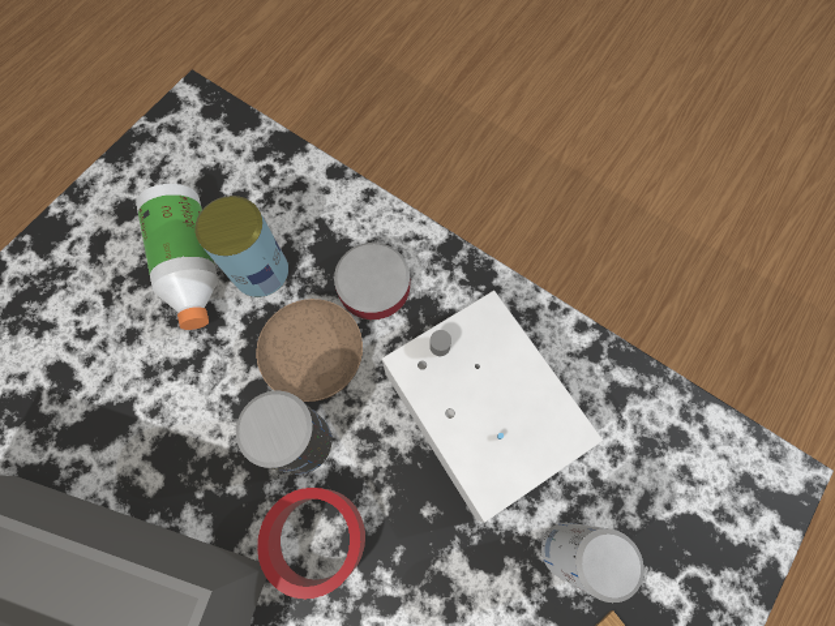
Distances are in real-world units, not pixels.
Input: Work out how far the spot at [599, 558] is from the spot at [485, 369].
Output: about 19 centimetres
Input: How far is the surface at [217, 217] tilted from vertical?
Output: about 90°
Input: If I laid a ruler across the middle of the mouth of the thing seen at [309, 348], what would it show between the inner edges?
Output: about 11 centimetres
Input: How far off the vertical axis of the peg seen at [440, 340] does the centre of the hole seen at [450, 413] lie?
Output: about 7 centimetres
